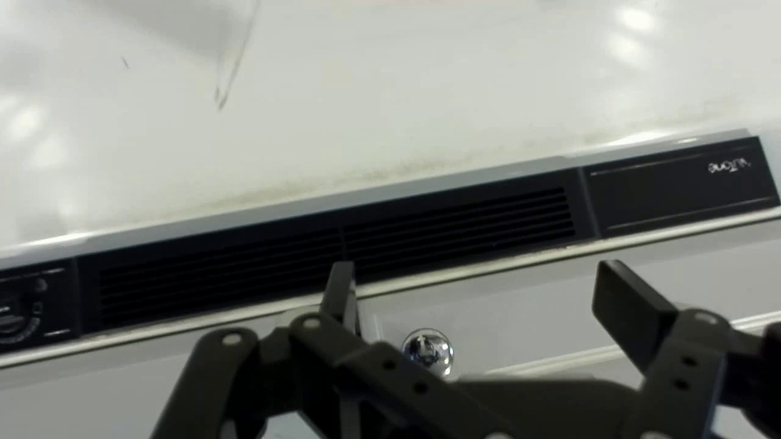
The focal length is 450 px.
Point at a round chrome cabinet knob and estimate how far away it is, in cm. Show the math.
Position in the image: (428, 350)
Edges: (408, 335), (453, 361)
Apparent size = sqrt((453 - 408)^2 + (361 - 335)^2) = 52 px
True size ≈ 3.1 cm
Depth = focal length * true size / apparent size = 450 * 3.1 / 52 = 26.8 cm
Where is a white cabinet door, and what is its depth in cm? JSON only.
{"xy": [506, 317], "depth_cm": 27.6}
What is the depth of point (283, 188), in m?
0.279
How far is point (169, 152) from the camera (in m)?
0.246
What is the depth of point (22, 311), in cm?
27.2
